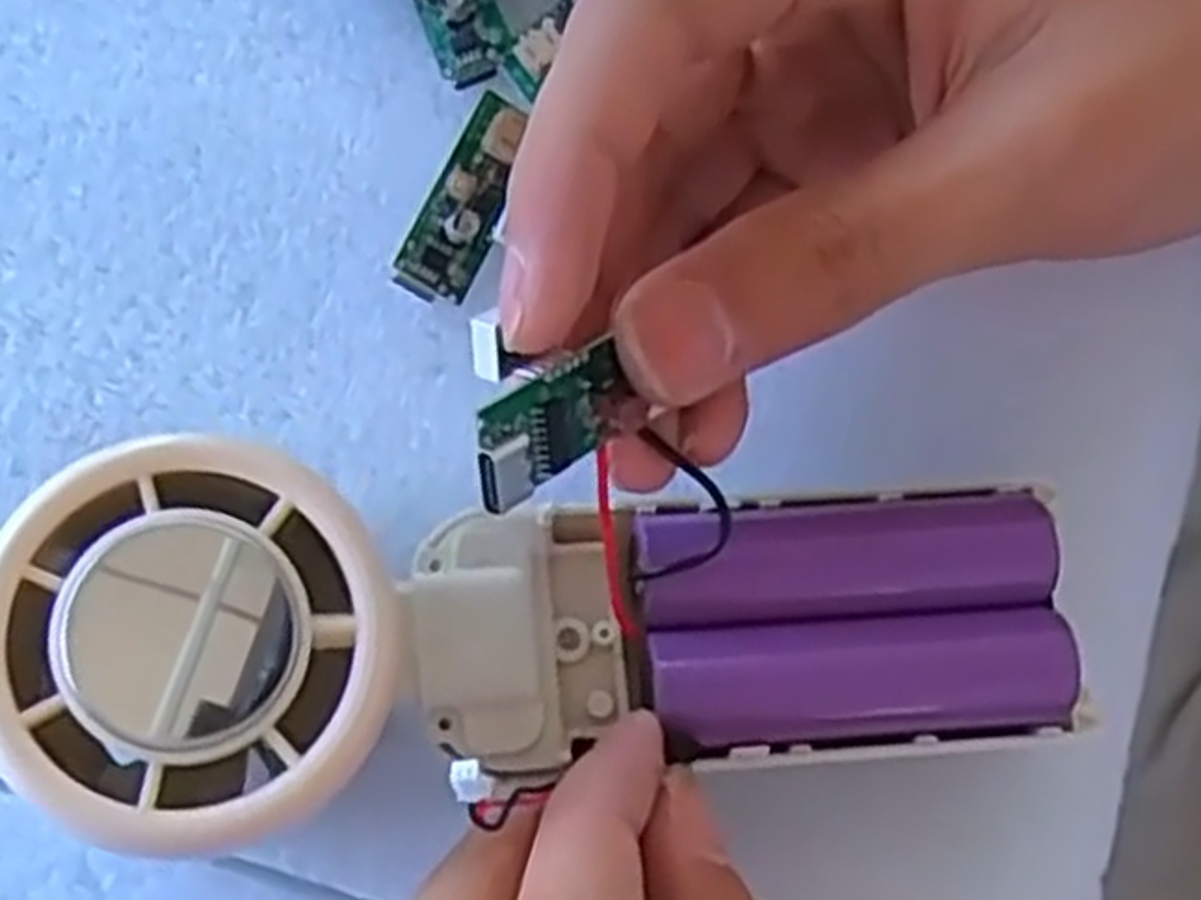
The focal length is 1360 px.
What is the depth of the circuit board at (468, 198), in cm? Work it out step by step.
Endpoints: (519, 107), (420, 296)
Real size ≈ 3.8 cm
Apparent size = sqrt((519 - 420)^2 + (296 - 107)^2) = 213 px
Distance from the camera = focal length * real size / apparent size = 1360 * 3.8 / 213 = 24.3 cm
